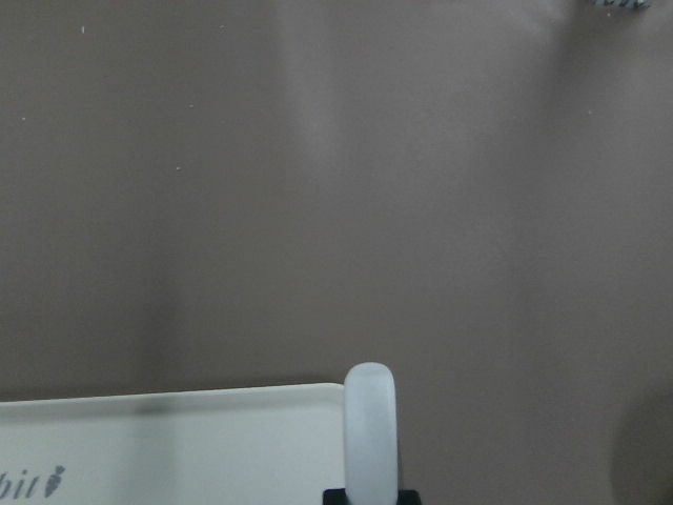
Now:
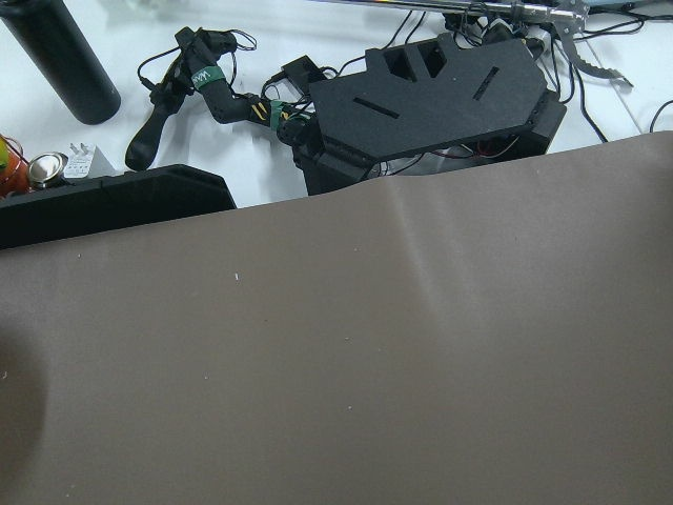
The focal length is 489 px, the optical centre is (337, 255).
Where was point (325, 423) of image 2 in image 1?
[146, 180]
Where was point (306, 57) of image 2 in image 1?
out of view
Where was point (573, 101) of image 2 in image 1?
out of view
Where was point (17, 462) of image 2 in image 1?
out of view
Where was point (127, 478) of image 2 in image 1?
out of view
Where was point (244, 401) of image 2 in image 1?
[61, 147]
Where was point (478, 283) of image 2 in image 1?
[341, 83]
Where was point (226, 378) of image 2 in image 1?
[46, 123]
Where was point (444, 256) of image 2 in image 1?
[313, 53]
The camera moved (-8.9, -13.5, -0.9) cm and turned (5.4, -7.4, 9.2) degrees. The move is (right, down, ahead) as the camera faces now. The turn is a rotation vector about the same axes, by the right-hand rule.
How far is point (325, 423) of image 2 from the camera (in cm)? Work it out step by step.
Match in image 1: (146, 180)
Lens distortion: small
With the camera's turn undone = (146, 180) rotated by (-5.4, 7.4, -9.2) degrees = (211, 254)
Disparity in y = 254 − 423 = -169 px
Pixels from centre = 254 − 255 = -1 px
Depth = (focal length × move down − pixels from centre × move ahead) ÷ disparity = (489 × (-13.5) − (-1) × (-0.9)) ÷ (-169) = (-6601.5 − 0.9) ÷ (-169) = -6602.4 ÷ (-169) = 39.1 cm
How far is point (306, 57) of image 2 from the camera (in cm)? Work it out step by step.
Match in image 1: out of view, so can't triangulate
Depth by eye ≈ 73.2 cm
